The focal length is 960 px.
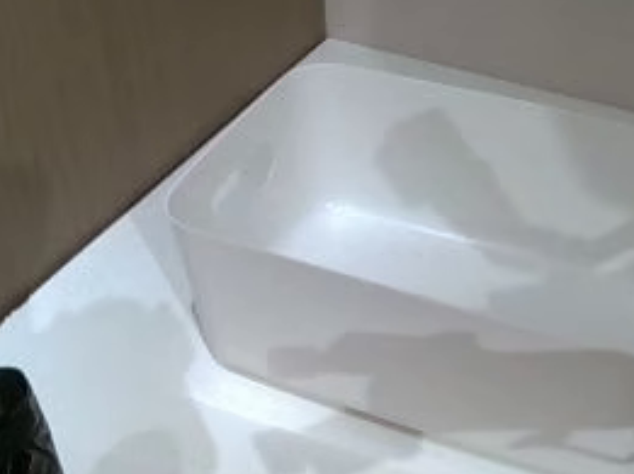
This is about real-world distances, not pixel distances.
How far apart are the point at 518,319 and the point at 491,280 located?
0.039 meters

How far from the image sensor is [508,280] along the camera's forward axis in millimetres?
651

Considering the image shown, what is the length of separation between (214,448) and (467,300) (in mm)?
197

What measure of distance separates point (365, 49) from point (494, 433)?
0.495m

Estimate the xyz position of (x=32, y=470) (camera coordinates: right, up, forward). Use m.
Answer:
(-0.109, -0.090, 0.372)

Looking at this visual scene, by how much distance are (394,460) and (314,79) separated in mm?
265

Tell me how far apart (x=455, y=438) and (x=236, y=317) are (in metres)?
0.142

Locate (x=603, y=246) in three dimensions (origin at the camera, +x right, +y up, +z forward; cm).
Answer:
(19.5, -0.7, 64.4)

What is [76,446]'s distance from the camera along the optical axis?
558mm

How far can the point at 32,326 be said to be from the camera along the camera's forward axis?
636mm

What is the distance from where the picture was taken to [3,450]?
358 mm

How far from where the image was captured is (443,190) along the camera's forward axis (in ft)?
2.203

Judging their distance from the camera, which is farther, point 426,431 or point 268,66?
point 268,66

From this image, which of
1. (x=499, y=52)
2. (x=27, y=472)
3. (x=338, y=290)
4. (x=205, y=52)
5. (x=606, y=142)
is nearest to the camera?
(x=27, y=472)

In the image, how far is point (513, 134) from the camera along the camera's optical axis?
24.60 inches

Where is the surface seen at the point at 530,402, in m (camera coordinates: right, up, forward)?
(0.109, -0.084, 0.485)

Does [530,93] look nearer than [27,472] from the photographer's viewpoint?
No

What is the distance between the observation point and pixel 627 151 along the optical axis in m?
0.600

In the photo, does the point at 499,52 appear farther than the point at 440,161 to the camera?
Yes

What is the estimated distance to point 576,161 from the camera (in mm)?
618

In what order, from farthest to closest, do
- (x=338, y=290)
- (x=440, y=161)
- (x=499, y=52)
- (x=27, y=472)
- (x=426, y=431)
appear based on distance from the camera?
(x=499, y=52)
(x=440, y=161)
(x=426, y=431)
(x=338, y=290)
(x=27, y=472)

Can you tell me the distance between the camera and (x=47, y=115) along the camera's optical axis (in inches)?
24.67

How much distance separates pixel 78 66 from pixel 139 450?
0.256 meters
